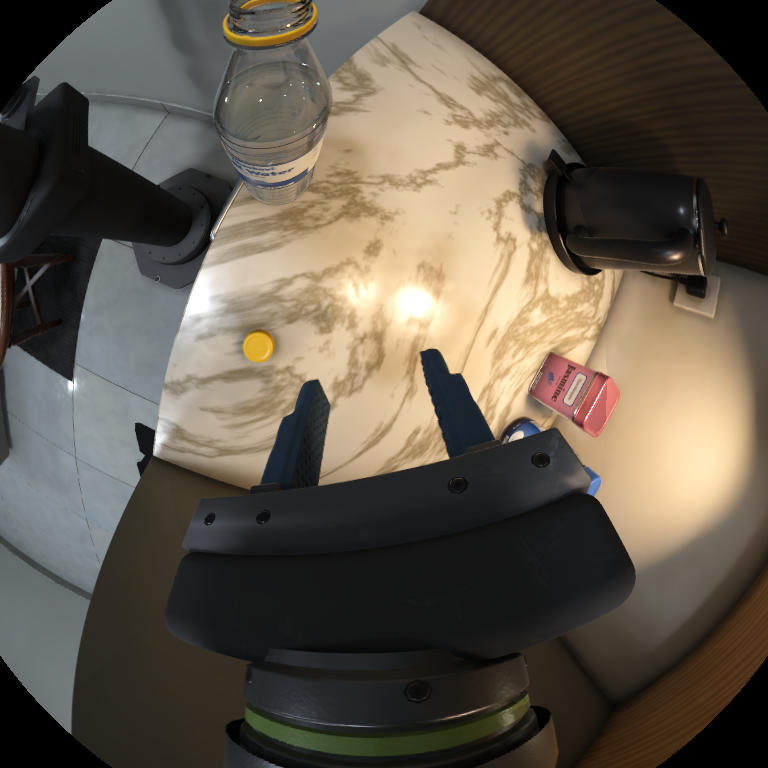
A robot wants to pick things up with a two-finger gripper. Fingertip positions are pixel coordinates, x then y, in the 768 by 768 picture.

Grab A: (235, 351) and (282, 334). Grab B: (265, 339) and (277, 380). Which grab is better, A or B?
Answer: A

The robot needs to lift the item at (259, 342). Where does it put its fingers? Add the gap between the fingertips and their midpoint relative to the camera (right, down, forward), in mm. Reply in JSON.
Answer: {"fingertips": [[236, 333], [282, 354]], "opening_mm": 52, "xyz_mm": [-121, -39, 257]}

